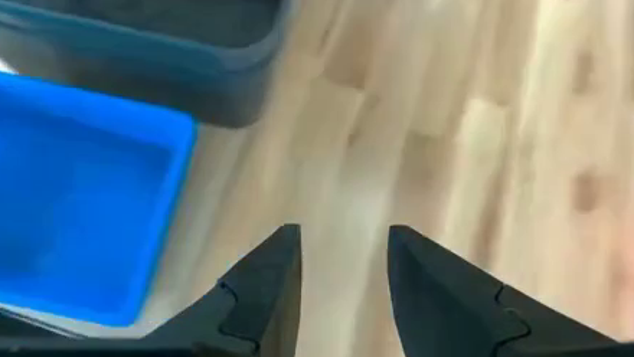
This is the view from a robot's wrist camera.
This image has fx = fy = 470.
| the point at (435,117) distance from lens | 39 cm. |
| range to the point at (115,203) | 29 cm. |
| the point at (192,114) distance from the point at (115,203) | 7 cm. |
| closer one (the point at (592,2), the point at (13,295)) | The point at (13,295). |
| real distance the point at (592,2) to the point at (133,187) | 46 cm. |
